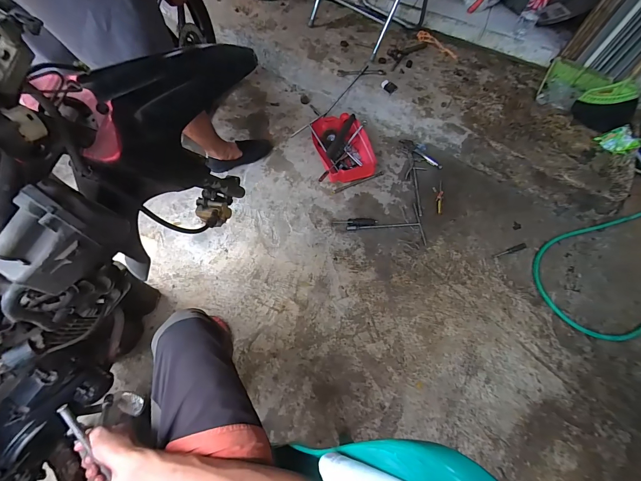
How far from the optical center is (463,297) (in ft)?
3.630

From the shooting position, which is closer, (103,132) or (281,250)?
(103,132)

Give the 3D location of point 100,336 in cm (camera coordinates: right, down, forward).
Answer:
(-52.7, 23.1, 73.7)

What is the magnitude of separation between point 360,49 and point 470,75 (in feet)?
1.766

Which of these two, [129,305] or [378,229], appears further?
[378,229]

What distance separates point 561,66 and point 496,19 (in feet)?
1.464

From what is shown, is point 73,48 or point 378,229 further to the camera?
point 378,229

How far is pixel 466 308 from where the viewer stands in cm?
109.3

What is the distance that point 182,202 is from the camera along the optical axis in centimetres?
122.0

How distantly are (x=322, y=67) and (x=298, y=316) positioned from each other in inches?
44.00

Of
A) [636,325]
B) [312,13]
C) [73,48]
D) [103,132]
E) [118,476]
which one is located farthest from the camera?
[312,13]

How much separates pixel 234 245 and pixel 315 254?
308mm

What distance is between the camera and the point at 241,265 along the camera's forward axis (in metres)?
1.116

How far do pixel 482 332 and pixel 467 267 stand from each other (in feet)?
0.787

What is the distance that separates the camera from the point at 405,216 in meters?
1.246

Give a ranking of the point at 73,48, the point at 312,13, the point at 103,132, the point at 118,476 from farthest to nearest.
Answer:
the point at 312,13 → the point at 73,48 → the point at 103,132 → the point at 118,476

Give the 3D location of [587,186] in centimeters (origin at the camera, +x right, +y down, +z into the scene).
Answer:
(105.0, -21.2, 120.9)

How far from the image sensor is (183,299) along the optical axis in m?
1.049

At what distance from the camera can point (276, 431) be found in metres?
0.893

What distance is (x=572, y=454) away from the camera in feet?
2.917

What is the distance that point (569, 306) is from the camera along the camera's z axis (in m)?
1.103

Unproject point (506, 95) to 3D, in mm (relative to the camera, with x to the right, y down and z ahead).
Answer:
(838, -655, 1384)

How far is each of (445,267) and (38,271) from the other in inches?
44.41
